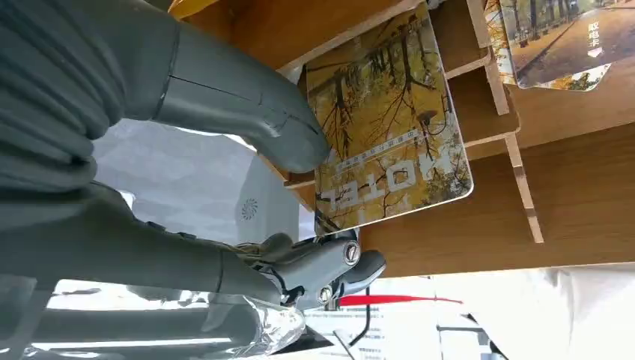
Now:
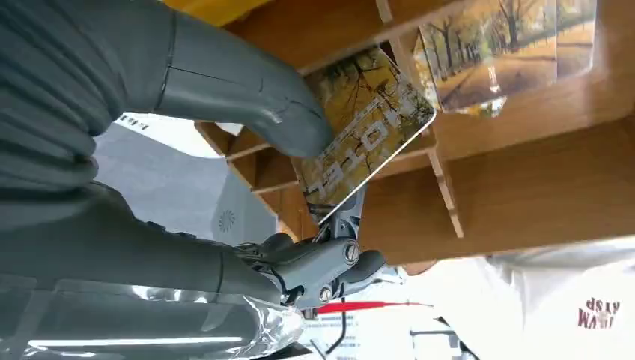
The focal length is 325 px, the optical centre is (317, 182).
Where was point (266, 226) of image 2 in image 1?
[289, 215]
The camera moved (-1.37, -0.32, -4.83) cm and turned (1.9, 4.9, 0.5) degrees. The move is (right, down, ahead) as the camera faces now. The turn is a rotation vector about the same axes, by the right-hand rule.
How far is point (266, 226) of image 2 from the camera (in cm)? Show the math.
Match in image 1: (289, 215)
Lens distortion: small
With the camera's turn undone = (289, 215) rotated by (-1.9, -4.9, -0.5) degrees = (261, 227)
Parallax in x = 261 - 266 = -5 px, too small to triangulate
Depth: about 143.4 cm
